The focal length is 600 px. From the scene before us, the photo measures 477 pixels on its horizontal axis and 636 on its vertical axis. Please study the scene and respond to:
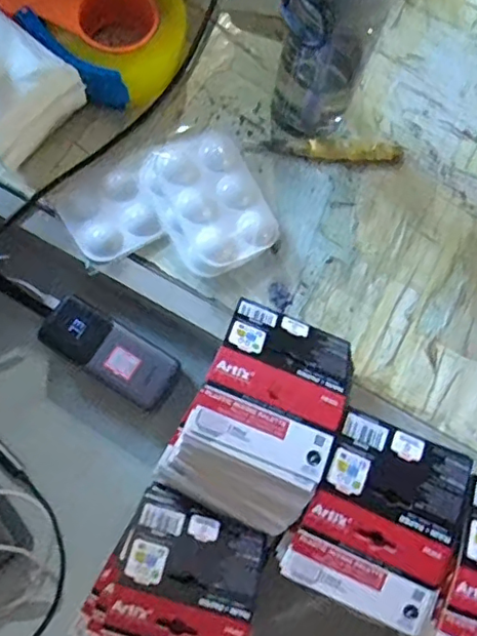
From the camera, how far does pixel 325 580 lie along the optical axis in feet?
1.43

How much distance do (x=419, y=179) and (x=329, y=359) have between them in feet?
0.75

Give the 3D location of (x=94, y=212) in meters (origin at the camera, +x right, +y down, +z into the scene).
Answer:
(-0.133, -0.098, 0.543)

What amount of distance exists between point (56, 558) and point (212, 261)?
0.30m

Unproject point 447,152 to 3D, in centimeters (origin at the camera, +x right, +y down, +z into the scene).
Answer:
(21.0, -16.7, 59.3)

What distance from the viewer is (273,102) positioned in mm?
581

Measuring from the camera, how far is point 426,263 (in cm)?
56.2

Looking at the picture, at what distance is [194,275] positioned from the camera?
1.752ft

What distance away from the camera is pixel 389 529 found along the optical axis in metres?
0.43

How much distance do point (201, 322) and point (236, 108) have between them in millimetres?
222

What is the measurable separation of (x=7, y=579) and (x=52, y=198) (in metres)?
0.35

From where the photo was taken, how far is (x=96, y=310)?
55.8 cm

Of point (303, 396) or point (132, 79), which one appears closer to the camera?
point (303, 396)

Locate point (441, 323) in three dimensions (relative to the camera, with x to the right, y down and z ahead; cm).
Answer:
(18.6, 0.4, 55.3)

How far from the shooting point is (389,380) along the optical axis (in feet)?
1.76

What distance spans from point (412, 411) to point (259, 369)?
0.17 meters

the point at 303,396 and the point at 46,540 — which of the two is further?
the point at 46,540

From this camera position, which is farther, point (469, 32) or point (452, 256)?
point (469, 32)

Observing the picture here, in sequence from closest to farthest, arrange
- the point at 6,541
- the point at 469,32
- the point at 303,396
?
the point at 303,396 → the point at 6,541 → the point at 469,32

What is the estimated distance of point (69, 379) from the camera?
1.939ft

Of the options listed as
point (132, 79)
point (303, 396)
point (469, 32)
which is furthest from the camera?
point (469, 32)

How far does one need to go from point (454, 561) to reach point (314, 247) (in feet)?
0.92

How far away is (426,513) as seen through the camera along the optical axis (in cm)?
43.8
